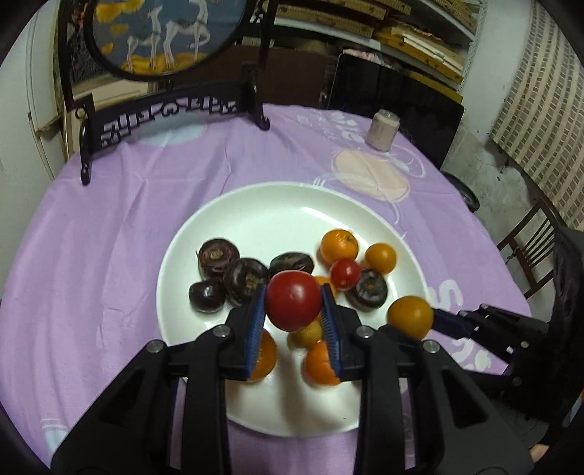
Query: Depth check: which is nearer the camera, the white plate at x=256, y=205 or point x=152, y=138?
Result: the white plate at x=256, y=205
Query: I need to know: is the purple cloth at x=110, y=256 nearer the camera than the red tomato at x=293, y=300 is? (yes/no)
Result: no
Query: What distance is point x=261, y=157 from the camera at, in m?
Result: 0.357 metres
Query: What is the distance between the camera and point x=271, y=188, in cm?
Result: 25.5 centimetres
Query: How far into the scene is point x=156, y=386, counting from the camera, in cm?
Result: 4.6 centimetres
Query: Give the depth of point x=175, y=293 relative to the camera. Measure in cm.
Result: 16.2 centimetres
